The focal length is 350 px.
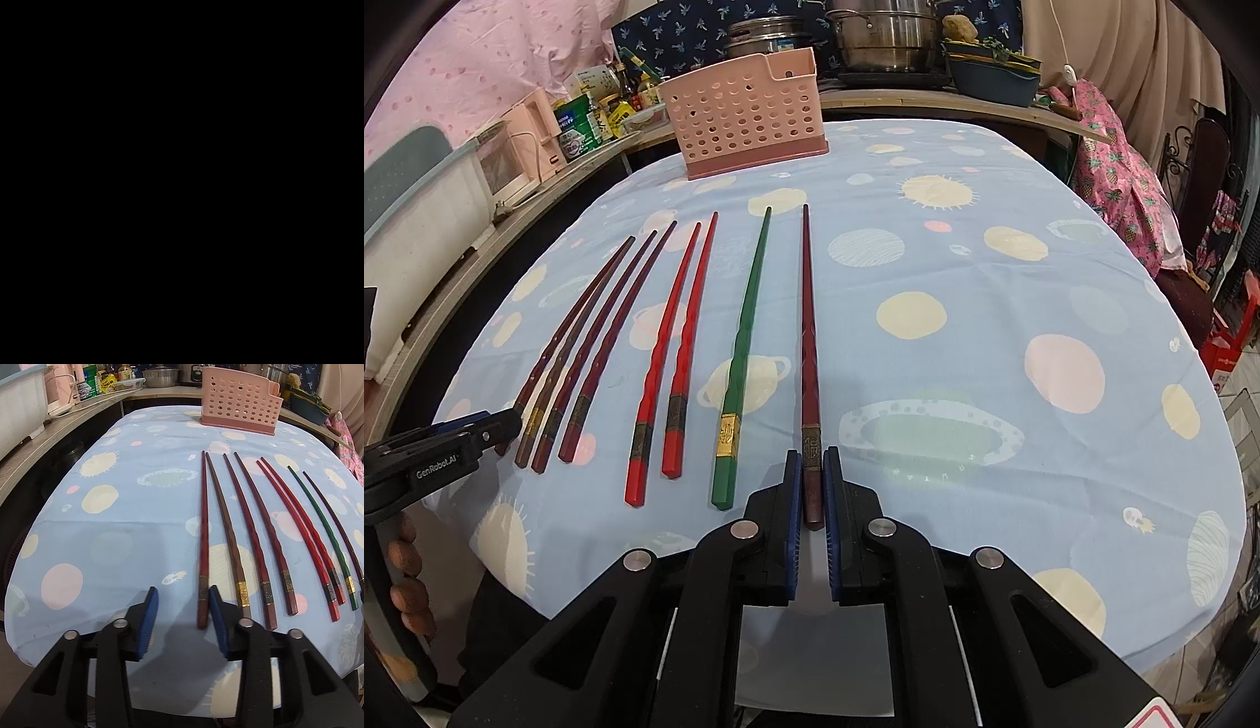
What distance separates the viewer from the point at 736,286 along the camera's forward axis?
206mm

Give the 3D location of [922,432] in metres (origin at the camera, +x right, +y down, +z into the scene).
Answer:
(0.042, 0.022, 0.129)

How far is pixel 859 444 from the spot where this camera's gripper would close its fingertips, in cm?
1.9

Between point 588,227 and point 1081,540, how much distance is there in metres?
0.555

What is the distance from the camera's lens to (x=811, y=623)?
0.092 m

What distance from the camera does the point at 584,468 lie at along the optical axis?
14.1 cm

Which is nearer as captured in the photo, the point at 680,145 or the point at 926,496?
the point at 926,496

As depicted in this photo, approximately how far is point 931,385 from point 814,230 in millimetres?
149

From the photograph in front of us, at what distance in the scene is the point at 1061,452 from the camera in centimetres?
11.1

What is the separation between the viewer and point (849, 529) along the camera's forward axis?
73 mm

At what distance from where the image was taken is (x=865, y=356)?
0.514 ft

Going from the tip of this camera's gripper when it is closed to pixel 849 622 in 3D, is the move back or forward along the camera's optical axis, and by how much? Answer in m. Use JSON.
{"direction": "back", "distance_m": 0.038}

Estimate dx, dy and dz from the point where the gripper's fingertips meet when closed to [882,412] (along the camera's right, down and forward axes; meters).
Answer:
(0.026, -0.022, 0.009)

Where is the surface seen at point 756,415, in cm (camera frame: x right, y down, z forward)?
(-2.5, 1.7, 14.6)

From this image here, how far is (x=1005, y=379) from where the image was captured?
0.448ft

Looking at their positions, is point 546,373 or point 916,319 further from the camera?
point 546,373

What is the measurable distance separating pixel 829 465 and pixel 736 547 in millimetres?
47

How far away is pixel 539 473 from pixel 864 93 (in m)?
0.824

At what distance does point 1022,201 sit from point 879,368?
0.226 meters

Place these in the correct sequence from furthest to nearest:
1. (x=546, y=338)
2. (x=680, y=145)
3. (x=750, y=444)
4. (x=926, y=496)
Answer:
1. (x=680, y=145)
2. (x=546, y=338)
3. (x=750, y=444)
4. (x=926, y=496)

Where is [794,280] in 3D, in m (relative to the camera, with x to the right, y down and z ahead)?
(-0.012, -0.057, 0.200)

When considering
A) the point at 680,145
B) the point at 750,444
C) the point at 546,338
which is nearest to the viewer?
the point at 750,444

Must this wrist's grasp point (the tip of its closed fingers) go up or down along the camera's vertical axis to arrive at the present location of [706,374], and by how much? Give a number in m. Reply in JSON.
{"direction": "up", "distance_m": 0.038}

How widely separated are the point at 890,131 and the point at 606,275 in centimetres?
42.4

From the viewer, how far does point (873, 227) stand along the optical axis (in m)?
0.225

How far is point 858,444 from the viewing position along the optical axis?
13.1 centimetres
